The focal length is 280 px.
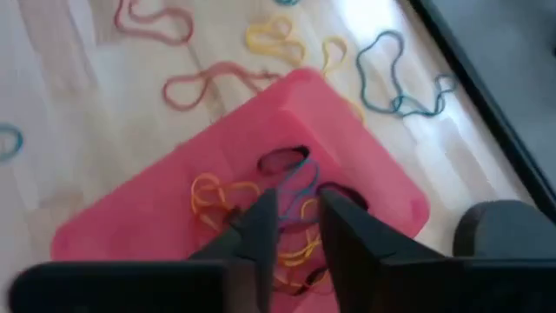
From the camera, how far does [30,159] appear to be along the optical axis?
0.252 meters

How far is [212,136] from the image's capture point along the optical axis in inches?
11.91

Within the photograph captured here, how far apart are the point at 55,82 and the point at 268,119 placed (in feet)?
0.713

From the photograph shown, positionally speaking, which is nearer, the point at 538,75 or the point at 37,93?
the point at 37,93

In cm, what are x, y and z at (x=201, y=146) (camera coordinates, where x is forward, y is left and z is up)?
(29.6, 7.8, 1.1)

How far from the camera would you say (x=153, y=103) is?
29.7cm

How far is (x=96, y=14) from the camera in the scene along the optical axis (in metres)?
0.313

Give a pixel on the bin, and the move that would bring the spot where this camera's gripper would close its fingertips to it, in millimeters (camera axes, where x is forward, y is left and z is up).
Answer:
(130, 216), offset (148, 144, -36)

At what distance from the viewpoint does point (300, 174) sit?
1.022 feet

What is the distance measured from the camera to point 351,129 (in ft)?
1.016

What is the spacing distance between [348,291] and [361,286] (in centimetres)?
1.0

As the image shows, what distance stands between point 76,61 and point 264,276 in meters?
0.329

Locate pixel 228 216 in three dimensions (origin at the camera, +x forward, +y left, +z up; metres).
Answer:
(0.276, 0.048, -0.058)

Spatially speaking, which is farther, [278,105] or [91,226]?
[278,105]

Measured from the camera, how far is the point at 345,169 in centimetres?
32.8

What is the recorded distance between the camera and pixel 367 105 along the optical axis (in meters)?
0.369

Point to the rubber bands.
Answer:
(242,184)

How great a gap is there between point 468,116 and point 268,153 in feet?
0.991

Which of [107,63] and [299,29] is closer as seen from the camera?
[107,63]
